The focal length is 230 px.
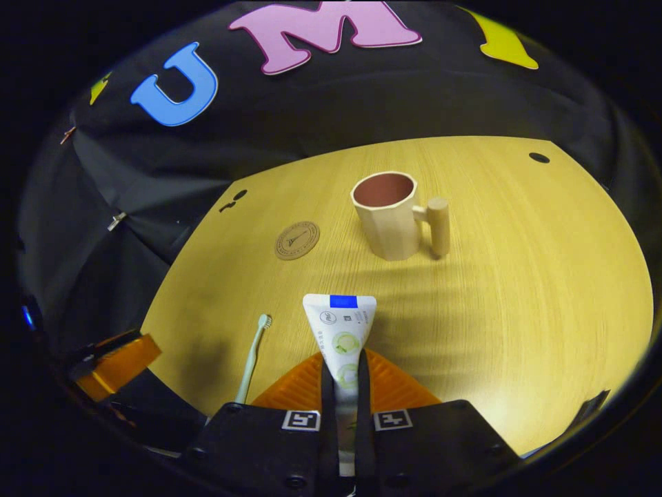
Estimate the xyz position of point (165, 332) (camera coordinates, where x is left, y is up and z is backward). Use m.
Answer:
(0.378, -0.208, -0.358)

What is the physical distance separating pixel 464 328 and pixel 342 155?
550 millimetres

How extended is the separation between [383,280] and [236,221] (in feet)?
1.39

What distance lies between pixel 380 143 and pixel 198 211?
754 mm

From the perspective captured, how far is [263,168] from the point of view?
0.68 metres

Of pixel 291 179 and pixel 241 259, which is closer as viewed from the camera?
pixel 241 259

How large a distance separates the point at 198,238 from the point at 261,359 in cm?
47.9

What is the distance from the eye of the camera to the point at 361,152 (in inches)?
21.19

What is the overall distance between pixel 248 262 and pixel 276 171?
413mm

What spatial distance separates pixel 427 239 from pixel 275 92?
51.4cm

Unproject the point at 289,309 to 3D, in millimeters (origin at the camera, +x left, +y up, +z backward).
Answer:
(57, -95, -292)

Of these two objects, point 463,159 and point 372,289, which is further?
point 463,159

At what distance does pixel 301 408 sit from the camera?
2.80 inches

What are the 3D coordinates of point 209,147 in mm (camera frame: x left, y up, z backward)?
(404, 377, -575)

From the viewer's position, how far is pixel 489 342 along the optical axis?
0.17 meters

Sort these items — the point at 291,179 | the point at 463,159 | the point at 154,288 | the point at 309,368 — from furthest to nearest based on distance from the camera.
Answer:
the point at 154,288 > the point at 291,179 > the point at 463,159 > the point at 309,368

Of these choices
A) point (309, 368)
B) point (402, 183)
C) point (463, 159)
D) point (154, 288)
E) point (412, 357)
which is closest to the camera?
point (309, 368)

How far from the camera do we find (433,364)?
17.8cm

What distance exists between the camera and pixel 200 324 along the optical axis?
0.34 m

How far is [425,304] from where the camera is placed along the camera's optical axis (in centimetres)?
22.6

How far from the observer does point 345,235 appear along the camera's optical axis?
0.35m

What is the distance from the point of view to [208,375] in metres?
0.26

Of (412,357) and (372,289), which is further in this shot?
(372,289)
